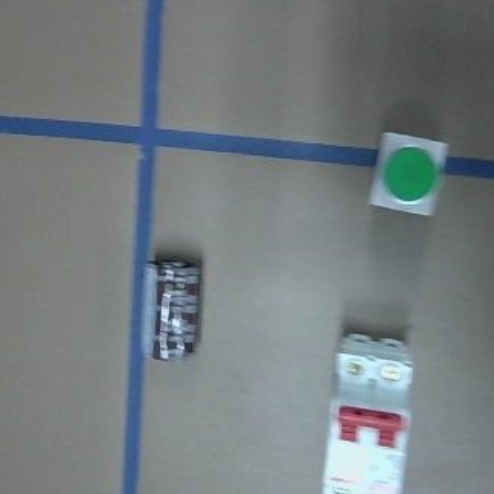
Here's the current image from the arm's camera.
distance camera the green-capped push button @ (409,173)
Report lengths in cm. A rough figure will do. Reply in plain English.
The camera is separated from the green-capped push button @ (409,173) by 35 cm.
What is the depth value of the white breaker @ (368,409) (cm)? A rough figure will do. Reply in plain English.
Along the camera's viewing axis, the white breaker @ (368,409) is 35 cm out.
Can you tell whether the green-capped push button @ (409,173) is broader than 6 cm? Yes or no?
no
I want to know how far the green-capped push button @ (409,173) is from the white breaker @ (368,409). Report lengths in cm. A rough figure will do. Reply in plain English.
As the crow flies, the green-capped push button @ (409,173) to the white breaker @ (368,409) is 12 cm.
